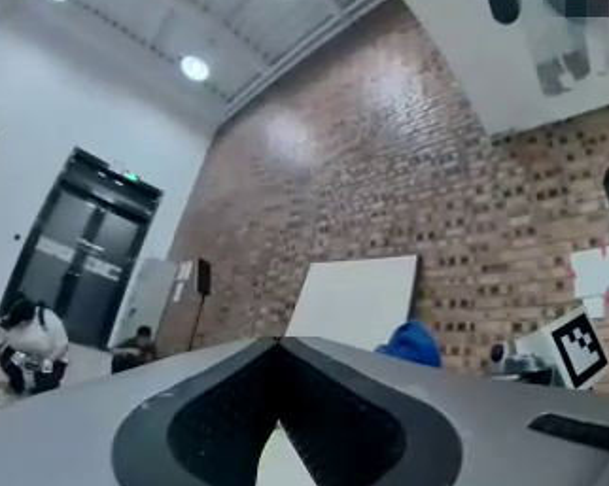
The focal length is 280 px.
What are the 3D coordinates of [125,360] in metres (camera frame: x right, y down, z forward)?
(-1.847, 1.312, 2.656)

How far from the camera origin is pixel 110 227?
462.8cm

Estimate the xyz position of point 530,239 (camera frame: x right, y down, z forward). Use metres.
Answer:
(1.175, 0.016, 1.320)

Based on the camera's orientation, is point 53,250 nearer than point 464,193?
No

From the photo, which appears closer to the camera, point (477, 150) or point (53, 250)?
point (477, 150)

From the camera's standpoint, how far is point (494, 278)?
4.600ft

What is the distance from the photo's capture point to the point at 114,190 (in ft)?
15.349

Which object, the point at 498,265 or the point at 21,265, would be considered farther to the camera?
the point at 21,265

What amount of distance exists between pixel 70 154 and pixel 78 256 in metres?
1.883

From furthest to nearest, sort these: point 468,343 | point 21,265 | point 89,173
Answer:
point 89,173 > point 21,265 > point 468,343

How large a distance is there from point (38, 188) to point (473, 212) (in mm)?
5909

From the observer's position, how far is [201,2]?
12.799 feet

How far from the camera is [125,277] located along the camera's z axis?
4.780m

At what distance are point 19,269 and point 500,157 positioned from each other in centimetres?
619.8

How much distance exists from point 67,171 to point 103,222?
3.820 feet

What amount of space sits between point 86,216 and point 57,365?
11.720 ft

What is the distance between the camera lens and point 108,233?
460.3cm

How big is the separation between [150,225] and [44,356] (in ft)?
12.511

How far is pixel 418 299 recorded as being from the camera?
5.474 ft

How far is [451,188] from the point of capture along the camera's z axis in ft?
5.747

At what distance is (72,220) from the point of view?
4.139 metres

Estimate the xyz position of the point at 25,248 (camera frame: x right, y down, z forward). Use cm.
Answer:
(-455.6, 27.2, 350.1)

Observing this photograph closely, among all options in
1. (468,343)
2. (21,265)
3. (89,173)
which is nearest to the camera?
(468,343)
